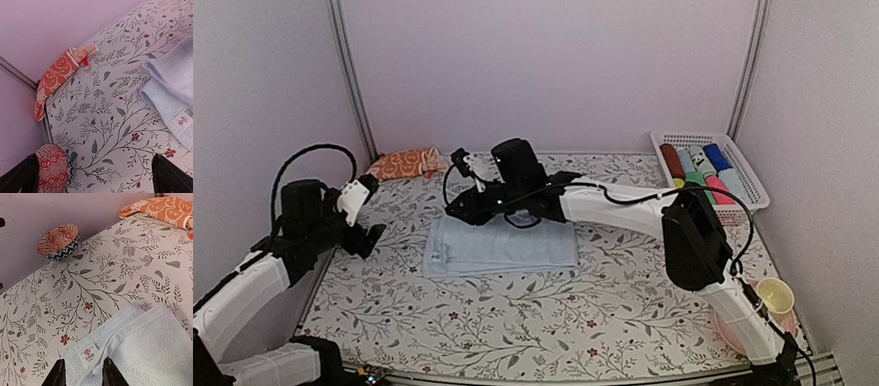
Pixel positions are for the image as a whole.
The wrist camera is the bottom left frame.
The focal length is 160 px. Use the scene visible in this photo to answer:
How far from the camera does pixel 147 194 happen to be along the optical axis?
0.477 m

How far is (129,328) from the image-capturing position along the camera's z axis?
8.57 inches

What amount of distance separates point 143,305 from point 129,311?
5.3 centimetres

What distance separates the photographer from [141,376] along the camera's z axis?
18.8 centimetres

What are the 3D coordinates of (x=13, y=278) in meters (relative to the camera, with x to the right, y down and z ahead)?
(-0.265, -0.033, 0.462)

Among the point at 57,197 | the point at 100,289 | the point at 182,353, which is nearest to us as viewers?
the point at 182,353

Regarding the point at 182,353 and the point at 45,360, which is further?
the point at 45,360

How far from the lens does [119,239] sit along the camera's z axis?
0.379 metres

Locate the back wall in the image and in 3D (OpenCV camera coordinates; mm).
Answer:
(95, 195), at (2, -276, 416)

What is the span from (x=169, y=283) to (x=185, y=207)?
227 millimetres

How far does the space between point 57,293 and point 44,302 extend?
36mm

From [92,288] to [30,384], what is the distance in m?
0.218

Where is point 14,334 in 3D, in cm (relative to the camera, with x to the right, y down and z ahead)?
(-17.7, 10.0, 30.9)

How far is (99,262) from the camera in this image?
1.160 ft

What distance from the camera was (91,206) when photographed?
0.435 m

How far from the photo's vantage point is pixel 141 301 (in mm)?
265

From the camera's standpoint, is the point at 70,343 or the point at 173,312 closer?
the point at 173,312

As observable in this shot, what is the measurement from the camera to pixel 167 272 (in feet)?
0.921
